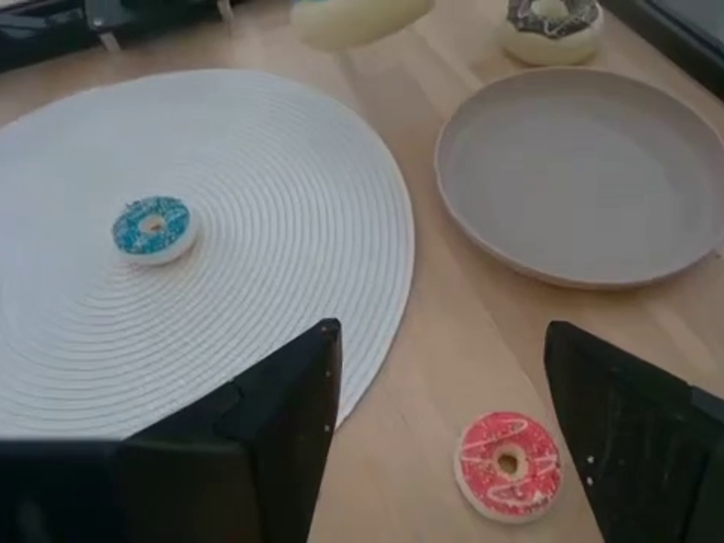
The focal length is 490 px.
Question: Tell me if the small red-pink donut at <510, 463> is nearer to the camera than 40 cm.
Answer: yep

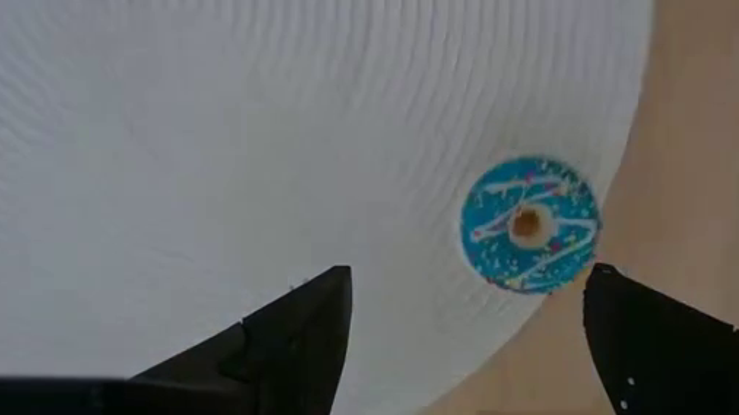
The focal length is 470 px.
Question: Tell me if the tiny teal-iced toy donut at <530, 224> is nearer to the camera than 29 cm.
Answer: yep

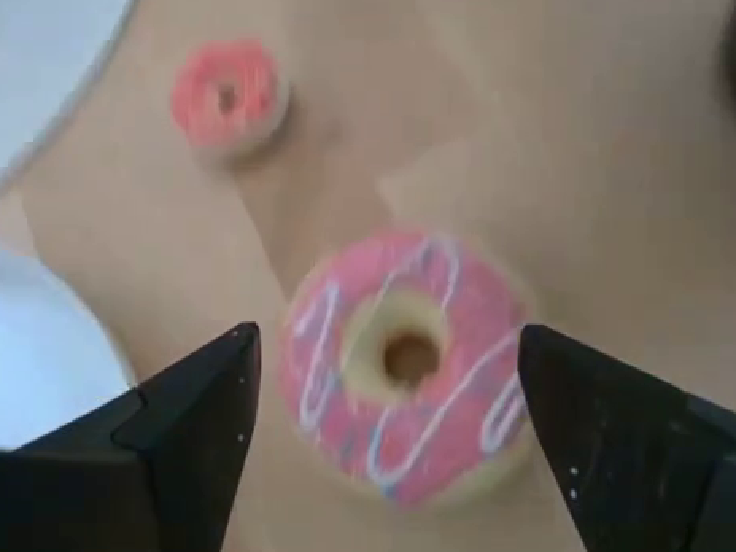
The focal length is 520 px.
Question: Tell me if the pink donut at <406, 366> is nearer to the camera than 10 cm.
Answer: nope

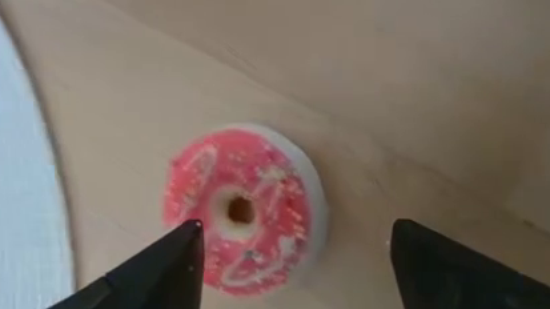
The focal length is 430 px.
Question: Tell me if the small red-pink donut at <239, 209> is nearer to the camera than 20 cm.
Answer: yep

